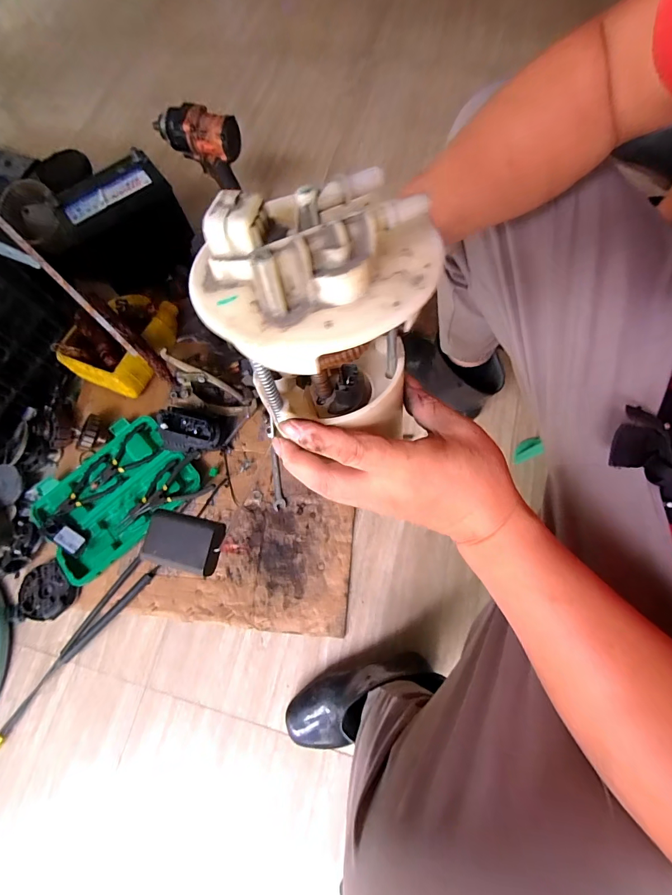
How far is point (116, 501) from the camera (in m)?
0.745
